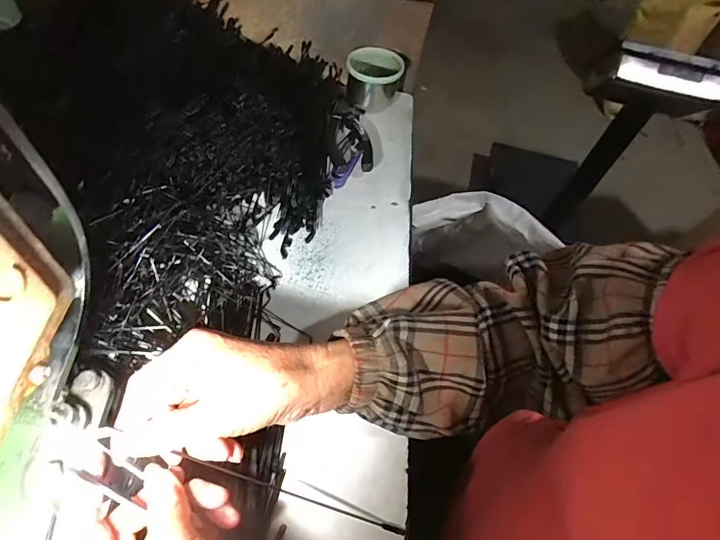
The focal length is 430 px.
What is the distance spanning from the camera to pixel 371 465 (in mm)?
311

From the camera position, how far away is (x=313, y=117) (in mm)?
524

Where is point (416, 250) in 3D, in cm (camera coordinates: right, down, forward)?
(13.6, -4.7, 106.3)

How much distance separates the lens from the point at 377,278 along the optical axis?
1.340 feet

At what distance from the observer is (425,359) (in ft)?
0.92

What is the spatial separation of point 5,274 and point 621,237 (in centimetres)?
214.9

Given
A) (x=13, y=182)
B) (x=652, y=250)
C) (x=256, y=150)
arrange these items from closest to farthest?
(x=13, y=182)
(x=652, y=250)
(x=256, y=150)

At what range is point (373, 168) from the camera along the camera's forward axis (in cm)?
48.9

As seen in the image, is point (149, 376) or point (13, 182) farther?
point (149, 376)

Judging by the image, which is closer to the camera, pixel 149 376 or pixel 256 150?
pixel 149 376

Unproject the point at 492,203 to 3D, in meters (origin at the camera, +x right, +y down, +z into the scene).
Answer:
(0.262, -0.132, 0.876)

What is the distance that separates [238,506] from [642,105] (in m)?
1.10

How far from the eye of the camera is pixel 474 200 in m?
0.88

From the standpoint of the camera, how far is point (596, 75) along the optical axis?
0.94 metres

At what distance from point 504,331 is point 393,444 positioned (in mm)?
116

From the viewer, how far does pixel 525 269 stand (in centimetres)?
33.5

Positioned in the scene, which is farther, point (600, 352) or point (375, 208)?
point (375, 208)

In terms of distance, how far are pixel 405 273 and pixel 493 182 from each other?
1.17 meters

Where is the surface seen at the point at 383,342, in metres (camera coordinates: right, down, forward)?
(0.014, 0.045, 0.269)

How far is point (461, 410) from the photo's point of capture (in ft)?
0.98

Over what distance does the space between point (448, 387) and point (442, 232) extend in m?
0.71

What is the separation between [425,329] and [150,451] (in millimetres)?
184

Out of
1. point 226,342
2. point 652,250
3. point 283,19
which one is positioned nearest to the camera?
point 226,342
